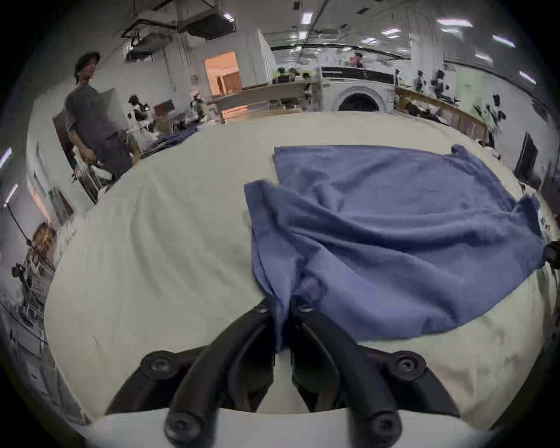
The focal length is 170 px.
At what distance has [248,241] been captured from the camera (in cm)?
18.2

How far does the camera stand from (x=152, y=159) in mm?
554

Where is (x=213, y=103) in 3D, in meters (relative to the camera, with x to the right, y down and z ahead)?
(-0.549, -0.984, 1.049)

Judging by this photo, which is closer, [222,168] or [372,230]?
[372,230]

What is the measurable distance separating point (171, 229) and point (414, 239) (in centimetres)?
30.9

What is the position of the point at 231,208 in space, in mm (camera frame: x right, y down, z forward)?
(-69, -22, 227)

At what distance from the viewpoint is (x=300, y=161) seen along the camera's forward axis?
285 millimetres

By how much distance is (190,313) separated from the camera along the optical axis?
0.434ft

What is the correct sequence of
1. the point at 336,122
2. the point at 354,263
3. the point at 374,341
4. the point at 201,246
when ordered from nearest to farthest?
the point at 374,341 < the point at 354,263 < the point at 201,246 < the point at 336,122

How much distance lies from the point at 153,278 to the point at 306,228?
0.19 meters

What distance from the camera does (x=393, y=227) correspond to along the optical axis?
14.4 centimetres

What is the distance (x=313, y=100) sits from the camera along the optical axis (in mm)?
1054

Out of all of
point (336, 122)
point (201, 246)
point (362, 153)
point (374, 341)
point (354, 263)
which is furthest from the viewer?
point (336, 122)

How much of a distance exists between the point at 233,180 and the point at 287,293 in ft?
0.76

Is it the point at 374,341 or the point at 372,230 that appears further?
the point at 372,230

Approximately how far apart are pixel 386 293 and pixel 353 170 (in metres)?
0.17

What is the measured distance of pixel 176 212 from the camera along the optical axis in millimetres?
244

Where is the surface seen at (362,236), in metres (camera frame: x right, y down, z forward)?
(0.076, 0.011, 0.140)

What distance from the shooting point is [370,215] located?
0.516ft

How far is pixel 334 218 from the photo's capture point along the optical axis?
15.0 cm

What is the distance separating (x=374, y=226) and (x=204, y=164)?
380 mm

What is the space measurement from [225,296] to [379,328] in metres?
0.13

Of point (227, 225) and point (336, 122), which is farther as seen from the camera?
point (336, 122)
